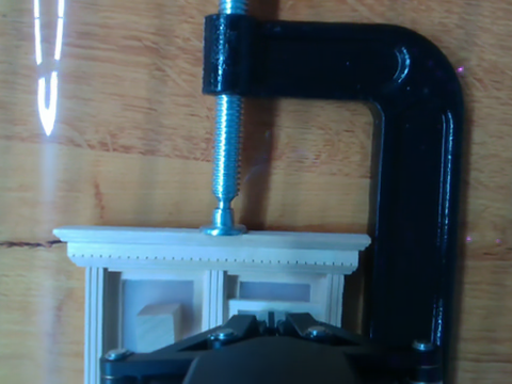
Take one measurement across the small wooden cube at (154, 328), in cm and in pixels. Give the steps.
Physical span ≈ 2.3 cm
Edge pixels: (136, 328), (180, 328)
Span in the image = 180 - 136 = 44 px
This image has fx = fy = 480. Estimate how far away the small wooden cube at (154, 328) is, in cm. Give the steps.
Distance from the camera = focal length * physical span / span in the image = 480 * 2.3 / 44 = 25.1 cm
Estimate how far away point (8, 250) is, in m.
0.270
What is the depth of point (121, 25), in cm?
25.8
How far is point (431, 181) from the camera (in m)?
0.253
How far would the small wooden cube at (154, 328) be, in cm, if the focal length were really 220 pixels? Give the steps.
Distance from the camera = focal length * physical span / span in the image = 220 * 2.3 / 44 = 11.5 cm
